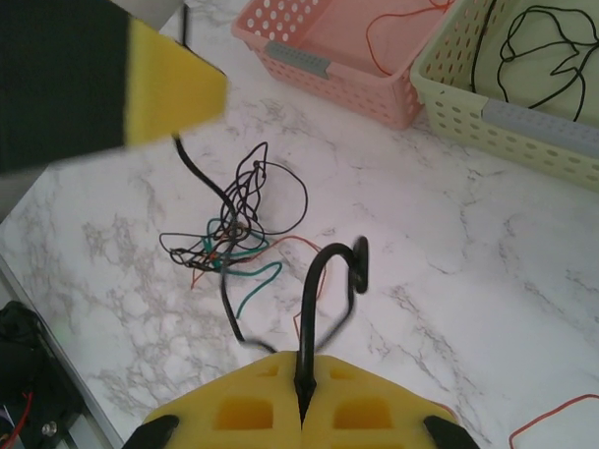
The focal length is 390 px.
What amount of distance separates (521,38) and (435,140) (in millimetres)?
125

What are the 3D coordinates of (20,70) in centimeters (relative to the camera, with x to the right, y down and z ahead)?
(-6.9, -3.8, 9.6)

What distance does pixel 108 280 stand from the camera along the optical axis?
0.45m

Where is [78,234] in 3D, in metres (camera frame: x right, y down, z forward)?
(-0.288, 0.013, 0.503)

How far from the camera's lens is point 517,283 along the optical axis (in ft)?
0.95

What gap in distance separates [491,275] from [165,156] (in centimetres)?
39.7

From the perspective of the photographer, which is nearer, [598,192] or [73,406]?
[598,192]

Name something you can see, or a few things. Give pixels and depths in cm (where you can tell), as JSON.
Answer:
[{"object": "red wire", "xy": [391, 15]}, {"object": "hooked black cable", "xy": [310, 292]}, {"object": "white marble-patterned table", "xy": [459, 232], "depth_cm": 31.9}]

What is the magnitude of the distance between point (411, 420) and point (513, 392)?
254 mm

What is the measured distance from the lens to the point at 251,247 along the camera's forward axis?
393 millimetres

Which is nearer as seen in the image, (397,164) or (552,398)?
(552,398)

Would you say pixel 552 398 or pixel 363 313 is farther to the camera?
pixel 363 313

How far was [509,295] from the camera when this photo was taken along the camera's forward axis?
28.7cm

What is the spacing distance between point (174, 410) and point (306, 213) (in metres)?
0.32

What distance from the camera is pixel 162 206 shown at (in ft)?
1.52

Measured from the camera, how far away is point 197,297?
39.4cm

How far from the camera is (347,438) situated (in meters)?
0.06

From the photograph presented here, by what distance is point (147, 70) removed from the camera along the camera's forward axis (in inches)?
4.16
